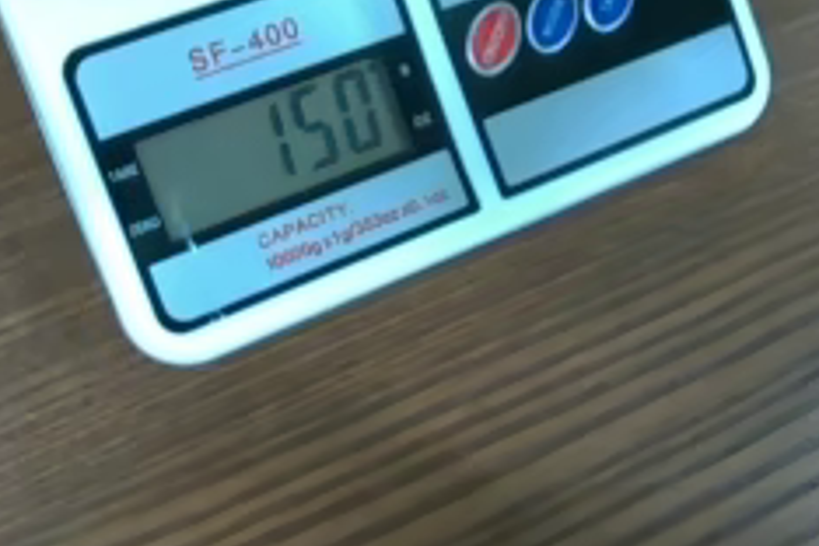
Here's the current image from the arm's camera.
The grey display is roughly 0.019 m across.
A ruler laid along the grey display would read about 0.051 m.
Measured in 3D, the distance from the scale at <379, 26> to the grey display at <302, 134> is 0.027 m.
